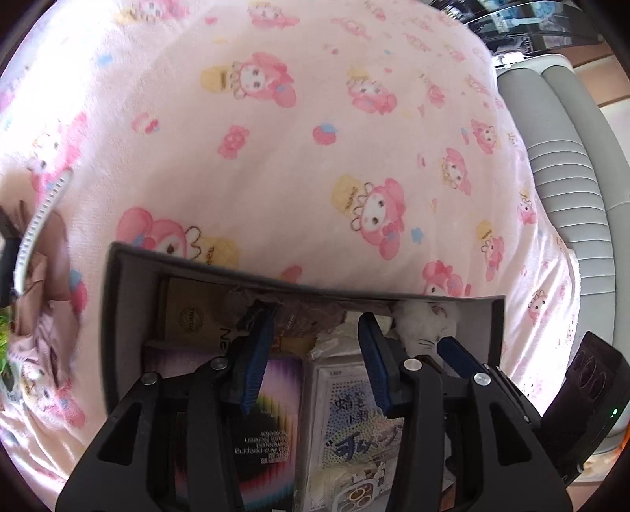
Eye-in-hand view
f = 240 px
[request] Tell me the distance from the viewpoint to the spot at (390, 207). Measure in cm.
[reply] Close to 24.5 cm.
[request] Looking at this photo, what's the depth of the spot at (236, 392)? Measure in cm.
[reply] Maybe 6.8 cm.
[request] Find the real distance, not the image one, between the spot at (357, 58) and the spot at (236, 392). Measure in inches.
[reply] Estimated: 16.3 in.
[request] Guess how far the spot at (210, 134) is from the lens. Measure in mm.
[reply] Estimated at 170 mm.
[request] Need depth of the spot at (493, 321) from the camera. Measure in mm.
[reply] The camera is 193 mm from the spot at (493, 321).
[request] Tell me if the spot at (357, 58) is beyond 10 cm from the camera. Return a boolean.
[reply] true
